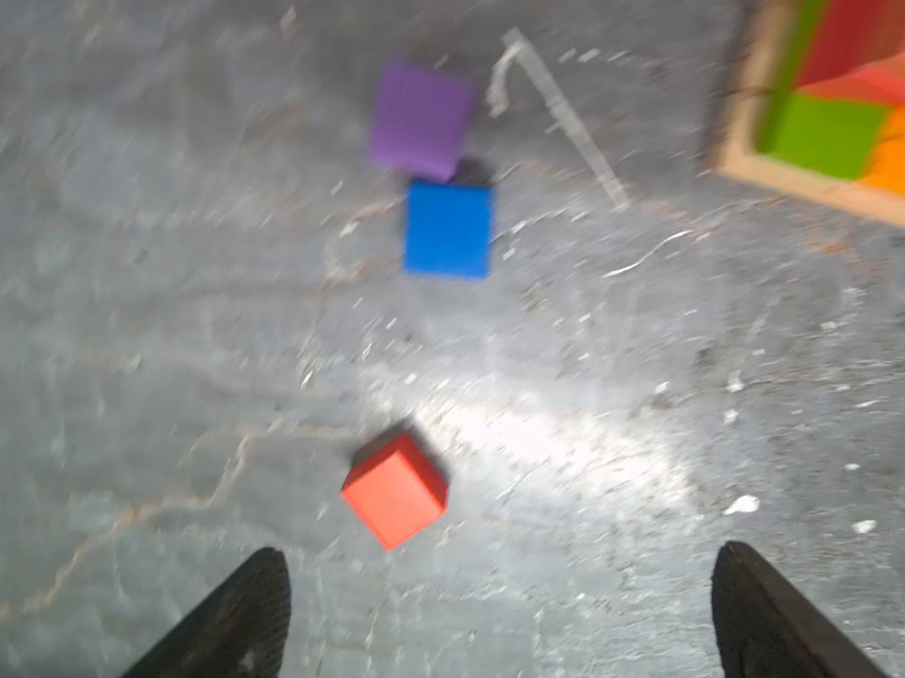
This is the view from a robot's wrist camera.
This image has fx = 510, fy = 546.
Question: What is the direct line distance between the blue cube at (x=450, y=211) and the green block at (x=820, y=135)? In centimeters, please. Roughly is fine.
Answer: Somewhere around 11 centimeters.

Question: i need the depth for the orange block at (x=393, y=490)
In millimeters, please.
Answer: Looks like 198 millimeters.

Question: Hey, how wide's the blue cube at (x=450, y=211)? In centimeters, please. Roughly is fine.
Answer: Somewhere near 3 centimeters.

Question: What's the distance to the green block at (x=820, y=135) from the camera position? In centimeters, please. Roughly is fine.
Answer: The depth is 15 centimeters.

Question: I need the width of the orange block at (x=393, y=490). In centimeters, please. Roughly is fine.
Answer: 3 centimeters, roughly.

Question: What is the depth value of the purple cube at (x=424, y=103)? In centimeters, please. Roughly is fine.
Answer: I'd say 17 centimeters.

